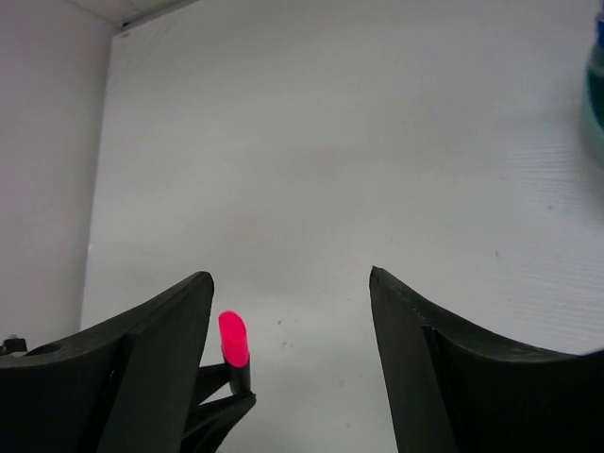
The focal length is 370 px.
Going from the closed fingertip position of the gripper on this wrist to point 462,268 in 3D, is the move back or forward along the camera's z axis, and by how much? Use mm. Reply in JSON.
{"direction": "forward", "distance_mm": 209}

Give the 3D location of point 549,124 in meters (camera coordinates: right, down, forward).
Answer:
(0.216, -0.092, 0.324)

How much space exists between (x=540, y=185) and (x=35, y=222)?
844 mm

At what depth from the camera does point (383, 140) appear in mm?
413

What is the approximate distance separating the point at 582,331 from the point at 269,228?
0.350m

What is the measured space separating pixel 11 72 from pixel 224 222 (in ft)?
1.708

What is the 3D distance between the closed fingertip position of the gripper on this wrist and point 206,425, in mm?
175

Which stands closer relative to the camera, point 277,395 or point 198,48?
point 277,395

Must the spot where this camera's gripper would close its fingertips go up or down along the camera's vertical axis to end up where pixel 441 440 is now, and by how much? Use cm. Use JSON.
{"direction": "down", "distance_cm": 2.3}

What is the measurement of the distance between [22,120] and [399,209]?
2.384 feet

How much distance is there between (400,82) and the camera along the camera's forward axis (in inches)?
15.96

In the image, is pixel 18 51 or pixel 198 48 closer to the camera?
pixel 198 48

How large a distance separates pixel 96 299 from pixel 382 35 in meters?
0.710

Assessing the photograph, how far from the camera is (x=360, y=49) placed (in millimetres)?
436

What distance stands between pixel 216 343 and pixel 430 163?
0.386 meters

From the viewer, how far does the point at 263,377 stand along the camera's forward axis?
492 mm

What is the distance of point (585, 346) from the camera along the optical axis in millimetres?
300

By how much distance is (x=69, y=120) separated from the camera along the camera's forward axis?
2.494 ft

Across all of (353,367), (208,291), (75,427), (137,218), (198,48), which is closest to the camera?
(75,427)

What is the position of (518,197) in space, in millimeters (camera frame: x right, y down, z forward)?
(194, -28, 334)

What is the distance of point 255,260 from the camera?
0.512 m

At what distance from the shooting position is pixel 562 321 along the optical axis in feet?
1.018

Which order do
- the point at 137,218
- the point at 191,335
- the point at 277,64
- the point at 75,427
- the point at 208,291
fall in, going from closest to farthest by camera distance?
1. the point at 75,427
2. the point at 191,335
3. the point at 208,291
4. the point at 277,64
5. the point at 137,218

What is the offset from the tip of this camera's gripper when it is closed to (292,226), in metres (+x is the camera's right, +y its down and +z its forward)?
(-0.010, -0.022, 0.330)

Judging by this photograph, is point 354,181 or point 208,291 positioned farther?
point 354,181

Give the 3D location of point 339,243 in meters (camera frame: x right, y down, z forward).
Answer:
(0.041, 0.016, 0.438)

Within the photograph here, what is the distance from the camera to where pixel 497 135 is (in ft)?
1.138
